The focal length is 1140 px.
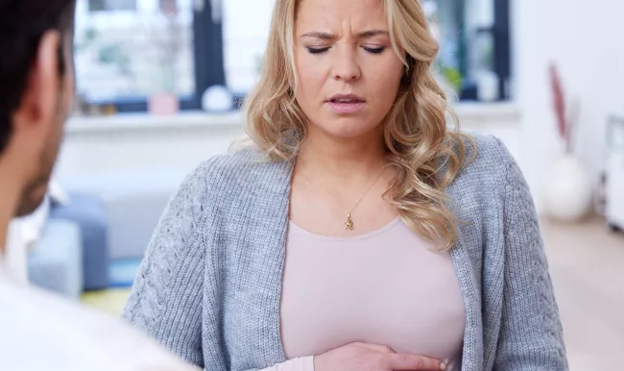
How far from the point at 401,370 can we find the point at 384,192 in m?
0.28

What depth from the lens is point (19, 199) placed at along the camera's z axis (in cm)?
80

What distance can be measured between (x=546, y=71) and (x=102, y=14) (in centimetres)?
265

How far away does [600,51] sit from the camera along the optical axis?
6877 millimetres

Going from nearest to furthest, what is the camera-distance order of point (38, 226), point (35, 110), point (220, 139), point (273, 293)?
point (35, 110) < point (273, 293) < point (38, 226) < point (220, 139)

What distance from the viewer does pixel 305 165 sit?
1.75 meters

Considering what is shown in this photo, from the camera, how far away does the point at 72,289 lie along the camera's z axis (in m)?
3.66

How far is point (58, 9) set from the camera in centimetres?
77

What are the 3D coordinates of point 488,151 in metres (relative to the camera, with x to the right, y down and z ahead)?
(0.27, -0.05, 1.74)

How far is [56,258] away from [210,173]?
79.0 inches

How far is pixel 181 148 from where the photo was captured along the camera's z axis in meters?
6.60

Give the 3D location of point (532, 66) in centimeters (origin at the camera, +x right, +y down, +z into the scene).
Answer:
(131, -70, 685)

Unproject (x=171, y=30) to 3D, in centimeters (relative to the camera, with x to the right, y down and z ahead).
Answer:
(-84, -92, 673)

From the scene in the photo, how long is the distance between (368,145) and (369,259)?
228mm

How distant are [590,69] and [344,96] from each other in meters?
5.48

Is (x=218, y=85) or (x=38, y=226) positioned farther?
(x=218, y=85)

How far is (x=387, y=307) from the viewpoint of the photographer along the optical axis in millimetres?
1594

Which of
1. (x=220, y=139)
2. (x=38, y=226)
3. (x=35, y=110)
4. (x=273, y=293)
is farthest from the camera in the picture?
(x=220, y=139)

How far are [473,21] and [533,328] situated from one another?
5.54 meters

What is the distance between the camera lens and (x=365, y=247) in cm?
163

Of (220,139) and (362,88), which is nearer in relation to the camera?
(362,88)

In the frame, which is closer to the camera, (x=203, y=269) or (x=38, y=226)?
(x=203, y=269)

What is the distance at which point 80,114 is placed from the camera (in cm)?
656
